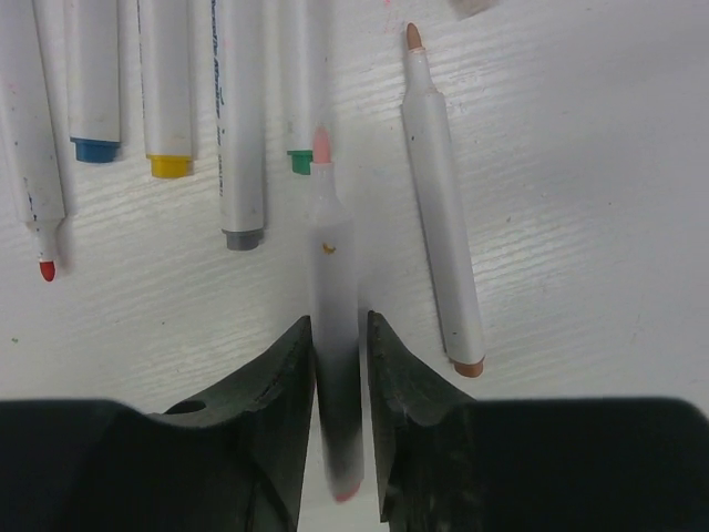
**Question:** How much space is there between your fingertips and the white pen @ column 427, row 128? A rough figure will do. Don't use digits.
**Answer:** Seven centimetres

